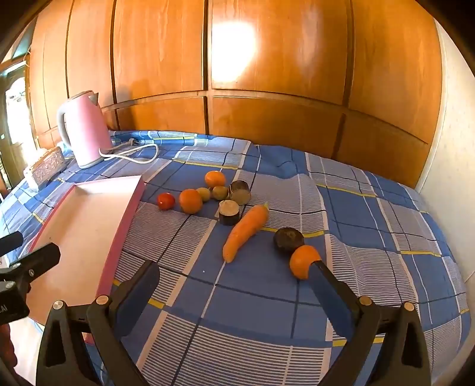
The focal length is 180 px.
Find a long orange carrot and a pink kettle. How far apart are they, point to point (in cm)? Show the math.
Long orange carrot: pixel (256, 217), depth ≈ 24.9 cm
Pink kettle: pixel (86, 134), depth ≈ 38.4 cm
Gap in the image plane ≈ 52.6 cm
Depth gap = 38.4 - 24.9 = 13.5 cm
Distance = √(gap in the image plane² + depth gap²) = √(52.6² + 13.5²) = 54.3 cm
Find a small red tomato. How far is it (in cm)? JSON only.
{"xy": [165, 201], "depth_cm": 28.3}
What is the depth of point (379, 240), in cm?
23.9
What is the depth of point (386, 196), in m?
0.34
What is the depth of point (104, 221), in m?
0.25
